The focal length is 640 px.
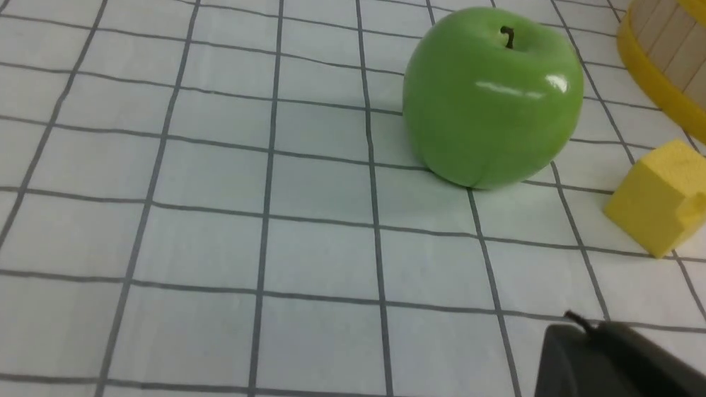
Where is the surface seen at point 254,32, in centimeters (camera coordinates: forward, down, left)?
(36.4, -9.4, 5.6)

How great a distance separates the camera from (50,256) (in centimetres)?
23.6

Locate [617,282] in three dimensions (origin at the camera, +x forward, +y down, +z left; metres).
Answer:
(0.285, 0.037, -0.117)

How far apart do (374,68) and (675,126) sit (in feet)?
0.59

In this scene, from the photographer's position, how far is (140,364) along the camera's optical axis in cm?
21.4

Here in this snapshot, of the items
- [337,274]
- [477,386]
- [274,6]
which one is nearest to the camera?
[477,386]

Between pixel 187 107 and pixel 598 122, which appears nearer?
pixel 187 107

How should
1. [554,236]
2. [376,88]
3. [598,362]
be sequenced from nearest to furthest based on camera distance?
[598,362], [554,236], [376,88]

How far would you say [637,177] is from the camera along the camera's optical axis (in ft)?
0.97

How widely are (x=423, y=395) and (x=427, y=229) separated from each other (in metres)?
0.08

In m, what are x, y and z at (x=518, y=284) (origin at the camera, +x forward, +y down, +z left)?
(0.273, 0.037, -0.070)

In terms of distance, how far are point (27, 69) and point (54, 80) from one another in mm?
15

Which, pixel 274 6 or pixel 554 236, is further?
pixel 274 6

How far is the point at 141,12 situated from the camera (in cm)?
35.5

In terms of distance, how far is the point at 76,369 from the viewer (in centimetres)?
20.9

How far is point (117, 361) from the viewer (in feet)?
0.70

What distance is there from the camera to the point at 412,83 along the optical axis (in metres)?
0.29

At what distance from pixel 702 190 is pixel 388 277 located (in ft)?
0.47

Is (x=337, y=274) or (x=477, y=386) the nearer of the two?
(x=477, y=386)

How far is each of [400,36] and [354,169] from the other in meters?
0.13

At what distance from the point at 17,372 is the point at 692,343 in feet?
0.85

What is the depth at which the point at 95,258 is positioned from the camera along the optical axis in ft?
0.79

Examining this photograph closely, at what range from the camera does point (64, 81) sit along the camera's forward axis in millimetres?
304
